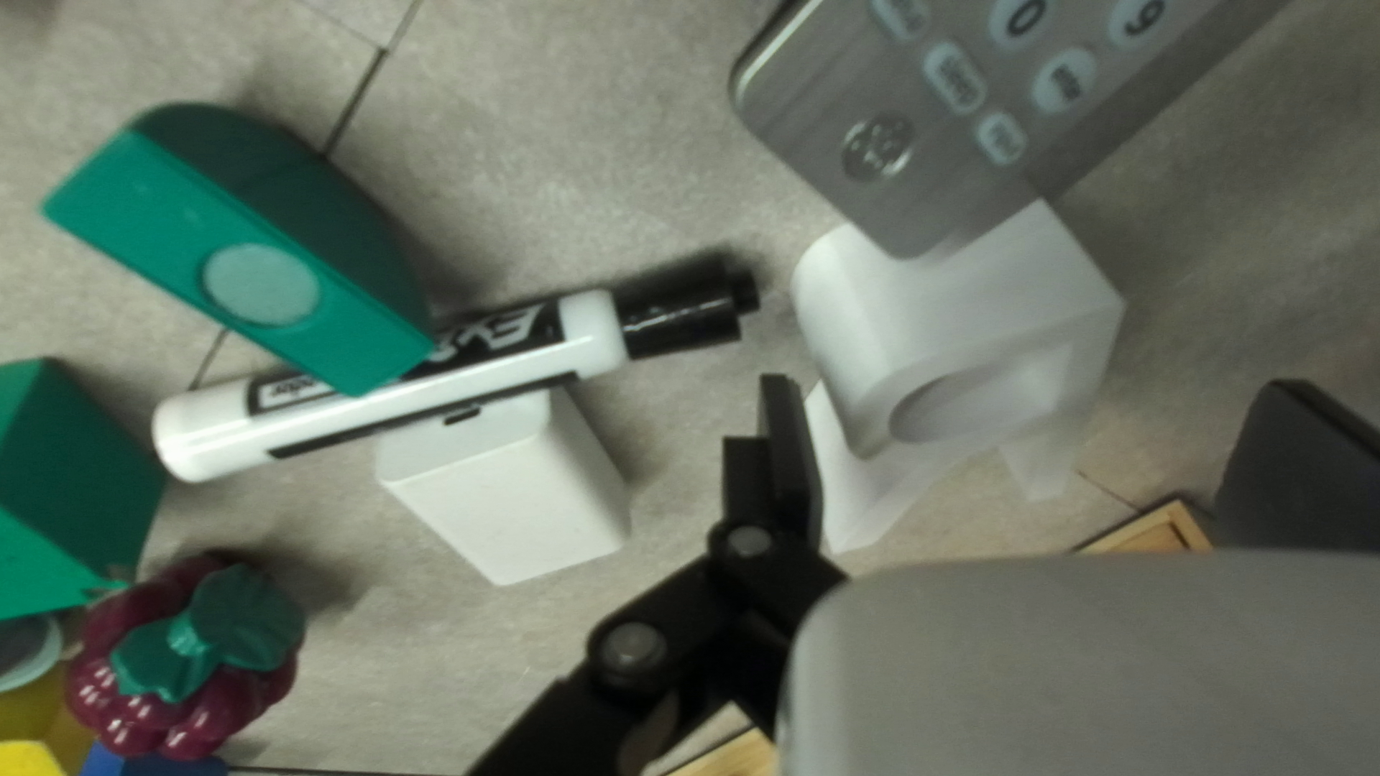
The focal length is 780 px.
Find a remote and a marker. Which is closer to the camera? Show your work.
Remote: pixel (893, 144), depth ≈ 11.4 cm
Marker: pixel (597, 333), depth ≈ 15.0 cm
Compare the depths: 11.4 < 15.0
Closer to the camera: remote
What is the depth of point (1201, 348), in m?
0.217
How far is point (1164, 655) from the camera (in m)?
0.075
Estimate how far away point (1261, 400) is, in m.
0.137
